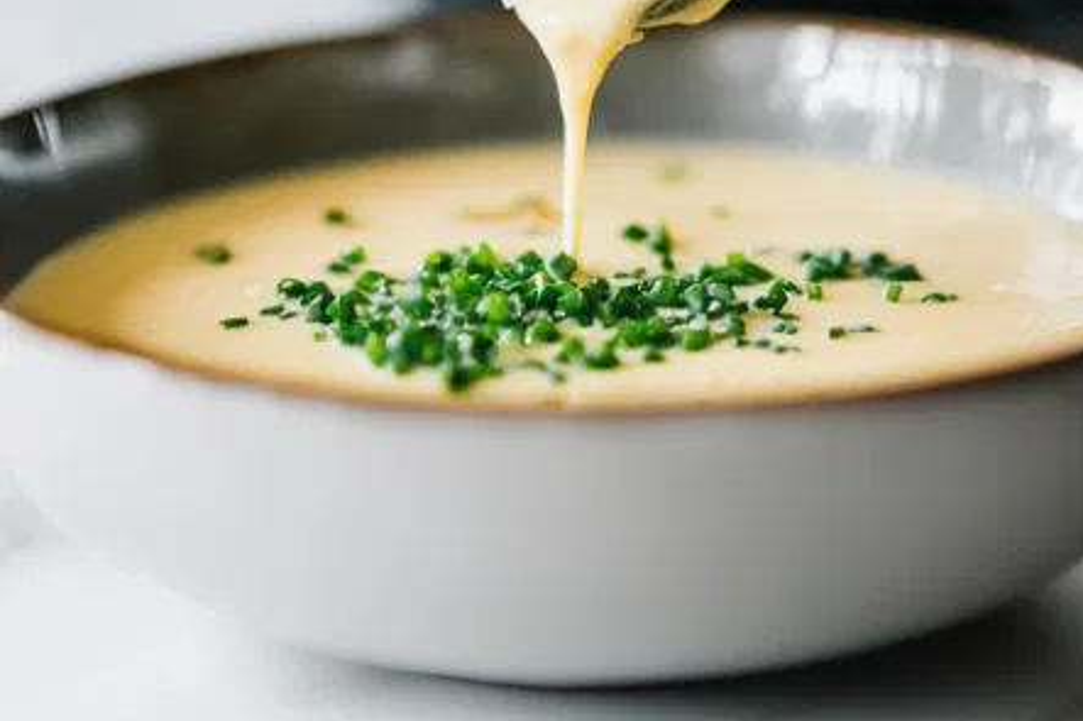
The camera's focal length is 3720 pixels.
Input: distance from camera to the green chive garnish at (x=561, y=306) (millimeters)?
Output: About 488 millimeters
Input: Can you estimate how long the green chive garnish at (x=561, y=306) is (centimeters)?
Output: About 9.6 centimeters
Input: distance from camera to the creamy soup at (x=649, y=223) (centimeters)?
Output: About 55.2 centimeters
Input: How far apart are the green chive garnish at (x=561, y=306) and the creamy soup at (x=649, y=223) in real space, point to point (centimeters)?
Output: About 6.6 centimeters
